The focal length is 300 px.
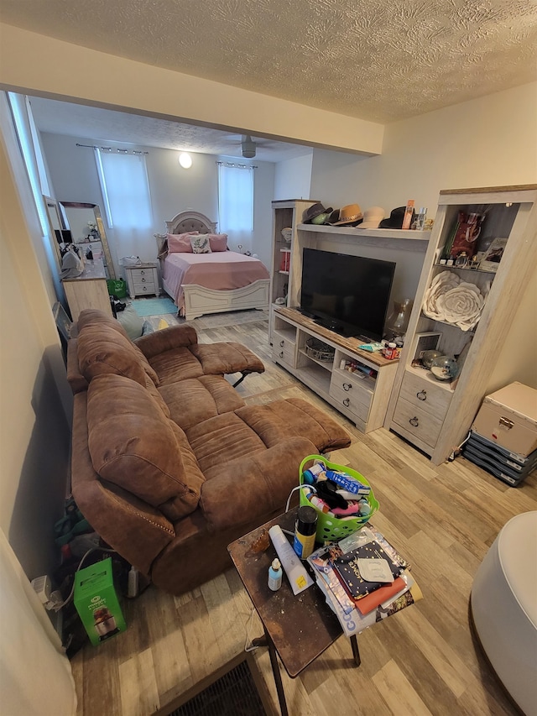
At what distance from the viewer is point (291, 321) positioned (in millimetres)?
2951

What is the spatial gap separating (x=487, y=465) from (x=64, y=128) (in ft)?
20.6

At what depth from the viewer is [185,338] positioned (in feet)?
8.39

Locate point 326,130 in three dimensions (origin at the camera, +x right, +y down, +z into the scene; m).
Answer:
(0.41, -1.61, 2.10)

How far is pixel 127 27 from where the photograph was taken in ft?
4.06

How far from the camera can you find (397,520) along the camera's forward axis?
1673 mm

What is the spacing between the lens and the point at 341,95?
5.92ft

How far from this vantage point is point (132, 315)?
10.2ft

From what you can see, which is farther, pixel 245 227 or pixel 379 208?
pixel 245 227

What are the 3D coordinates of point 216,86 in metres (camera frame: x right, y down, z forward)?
(-0.30, -1.54, 1.70)

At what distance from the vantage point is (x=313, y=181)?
3.05 metres

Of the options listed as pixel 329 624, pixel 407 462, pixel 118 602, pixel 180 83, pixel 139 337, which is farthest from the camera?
pixel 139 337

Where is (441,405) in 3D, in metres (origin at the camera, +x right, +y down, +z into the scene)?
(1.12, 0.30, 1.93)

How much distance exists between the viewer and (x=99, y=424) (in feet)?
3.31

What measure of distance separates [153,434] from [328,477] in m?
0.62

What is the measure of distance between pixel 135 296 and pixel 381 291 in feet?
15.4

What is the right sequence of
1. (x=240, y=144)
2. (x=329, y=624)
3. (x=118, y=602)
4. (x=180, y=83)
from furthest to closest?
(x=240, y=144) > (x=180, y=83) > (x=118, y=602) > (x=329, y=624)

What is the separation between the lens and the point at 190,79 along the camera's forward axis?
163cm

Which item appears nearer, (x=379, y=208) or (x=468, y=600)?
(x=468, y=600)

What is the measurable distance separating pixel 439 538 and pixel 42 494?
1994mm

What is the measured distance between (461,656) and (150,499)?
136 cm

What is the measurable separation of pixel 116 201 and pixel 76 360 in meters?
5.02

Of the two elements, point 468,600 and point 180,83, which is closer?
point 468,600
